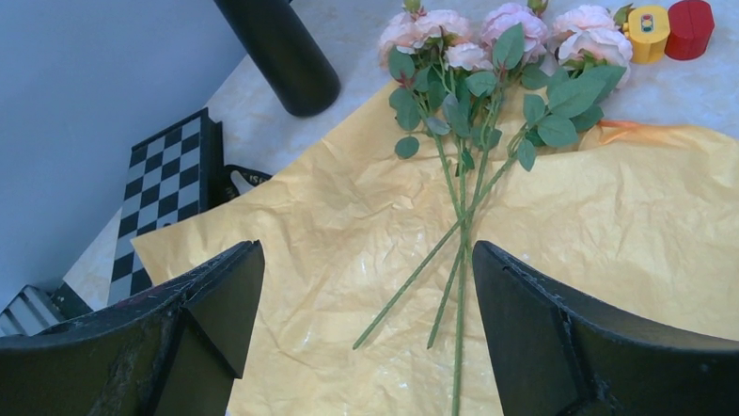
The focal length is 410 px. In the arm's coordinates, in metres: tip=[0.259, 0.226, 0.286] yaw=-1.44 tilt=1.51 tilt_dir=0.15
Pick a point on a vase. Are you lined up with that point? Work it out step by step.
Vase: pixel (268, 27)
Where the gripper would land, going straight down: (477, 391)
Offset right in the picture ≈ -0.174 m
Offset up in the picture ≈ 0.401 m
Picture right, in the arm's axes = (cos(yaw), sin(yaw)) = (cos(-1.44), sin(-1.44)) = (0.130, -0.991)
Picture up, in the arm's axes = (-sin(yaw), cos(yaw)) = (0.991, 0.130)
Move = offset right * picture right + offset up * picture up = -0.174 * (0.130, -0.991) + 0.401 * (0.991, 0.130) = (0.375, 0.225) m
Goal = tip + move = (0.259, 0.226) + (0.375, 0.225) = (0.634, 0.451) m
Length of the move = sqrt(0.375^2 + 0.225^2) = 0.437 m
Lined up (within 0.02 m)? 0.437 >= 0.02, so no
